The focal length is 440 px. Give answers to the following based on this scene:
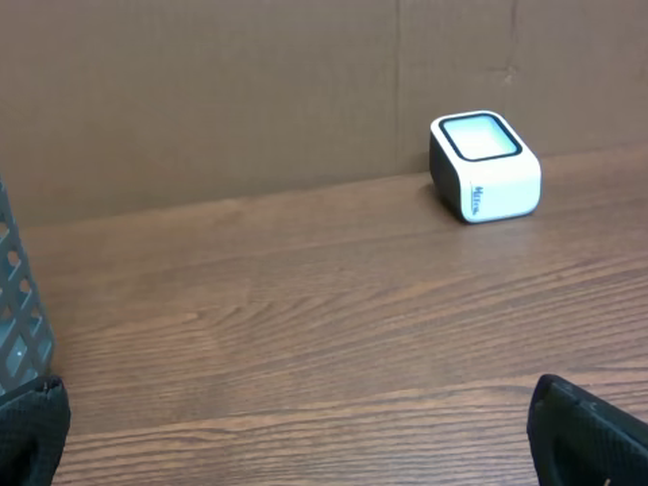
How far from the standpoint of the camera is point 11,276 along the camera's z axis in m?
0.26

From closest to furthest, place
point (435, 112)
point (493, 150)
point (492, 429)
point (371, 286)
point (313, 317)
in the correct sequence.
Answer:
point (492, 429)
point (313, 317)
point (371, 286)
point (493, 150)
point (435, 112)

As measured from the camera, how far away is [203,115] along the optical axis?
0.58 m

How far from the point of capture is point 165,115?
57.5cm

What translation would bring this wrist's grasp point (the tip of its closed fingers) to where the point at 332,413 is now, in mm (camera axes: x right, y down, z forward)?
(14, 80, 200)

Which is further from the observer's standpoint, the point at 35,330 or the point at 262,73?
the point at 262,73

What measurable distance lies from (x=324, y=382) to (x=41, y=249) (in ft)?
1.44

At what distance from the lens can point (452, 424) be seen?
282 mm

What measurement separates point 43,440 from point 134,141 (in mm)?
572

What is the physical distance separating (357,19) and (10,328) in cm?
49.8

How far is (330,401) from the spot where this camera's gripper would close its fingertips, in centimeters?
22.2

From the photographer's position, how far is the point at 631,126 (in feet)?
2.13

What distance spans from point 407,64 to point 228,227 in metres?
0.31

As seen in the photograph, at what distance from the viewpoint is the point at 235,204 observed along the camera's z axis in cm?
60.1

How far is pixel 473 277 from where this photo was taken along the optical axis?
1.363ft

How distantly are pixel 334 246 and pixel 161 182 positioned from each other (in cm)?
29.2

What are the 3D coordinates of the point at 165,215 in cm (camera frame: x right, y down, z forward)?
(-21.9, -3.8, 59.0)

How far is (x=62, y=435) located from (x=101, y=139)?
1.901 feet

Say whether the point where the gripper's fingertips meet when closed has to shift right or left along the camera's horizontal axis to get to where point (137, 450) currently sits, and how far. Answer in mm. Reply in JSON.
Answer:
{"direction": "left", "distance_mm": 115}

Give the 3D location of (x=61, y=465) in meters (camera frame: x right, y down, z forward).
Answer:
(-0.171, 0.145, 0.271)

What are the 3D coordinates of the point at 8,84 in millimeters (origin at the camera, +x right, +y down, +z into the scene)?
(-409, -206, 535)

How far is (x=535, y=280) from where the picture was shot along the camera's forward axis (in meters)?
0.40

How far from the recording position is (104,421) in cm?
30.0

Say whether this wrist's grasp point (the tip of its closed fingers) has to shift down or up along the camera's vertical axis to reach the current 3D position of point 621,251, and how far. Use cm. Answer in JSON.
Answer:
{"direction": "up", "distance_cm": 2.6}

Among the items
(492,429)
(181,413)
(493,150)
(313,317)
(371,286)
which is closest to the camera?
(492,429)

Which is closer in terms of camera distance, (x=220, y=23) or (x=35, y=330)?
(x=35, y=330)

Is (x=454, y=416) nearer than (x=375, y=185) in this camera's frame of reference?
Yes
